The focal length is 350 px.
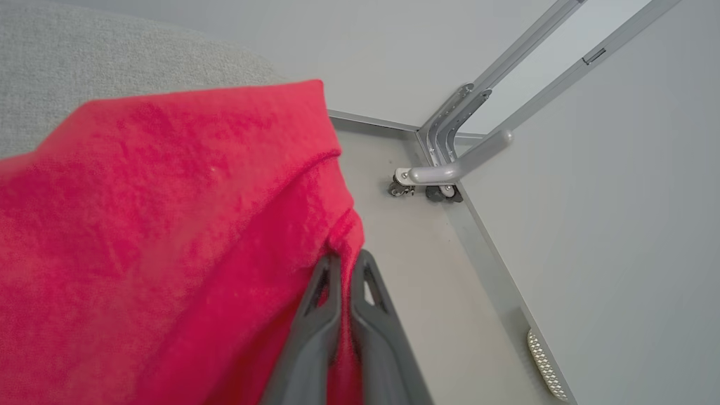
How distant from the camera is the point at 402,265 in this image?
73.6cm

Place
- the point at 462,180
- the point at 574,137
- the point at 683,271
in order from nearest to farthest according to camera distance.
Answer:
the point at 683,271 < the point at 574,137 < the point at 462,180

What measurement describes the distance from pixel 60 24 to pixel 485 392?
0.80m

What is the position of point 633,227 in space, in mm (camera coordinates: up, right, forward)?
(-44, 468, 606)

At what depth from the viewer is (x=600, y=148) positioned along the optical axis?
651 mm

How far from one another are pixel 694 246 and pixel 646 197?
101 mm

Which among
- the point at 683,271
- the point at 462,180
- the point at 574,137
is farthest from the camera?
the point at 462,180

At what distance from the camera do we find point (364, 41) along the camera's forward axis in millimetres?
651

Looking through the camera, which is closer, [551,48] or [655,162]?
[655,162]

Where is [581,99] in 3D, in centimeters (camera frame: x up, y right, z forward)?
(19.2, 41.5, 67.9)

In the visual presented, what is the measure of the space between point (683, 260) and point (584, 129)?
275 millimetres

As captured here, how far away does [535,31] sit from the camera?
0.76 meters

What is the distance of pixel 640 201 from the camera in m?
0.60

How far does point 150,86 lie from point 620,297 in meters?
0.75

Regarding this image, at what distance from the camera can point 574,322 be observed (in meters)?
0.67

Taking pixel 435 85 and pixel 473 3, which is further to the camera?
pixel 435 85

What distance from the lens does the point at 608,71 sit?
0.65 m

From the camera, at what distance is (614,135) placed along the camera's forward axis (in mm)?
634

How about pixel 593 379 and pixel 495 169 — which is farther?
pixel 495 169

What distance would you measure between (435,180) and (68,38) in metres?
0.73

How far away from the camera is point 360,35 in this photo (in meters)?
0.64

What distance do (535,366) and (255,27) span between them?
34.80 inches

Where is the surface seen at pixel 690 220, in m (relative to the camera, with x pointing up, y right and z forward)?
(-0.027, 0.510, 0.543)
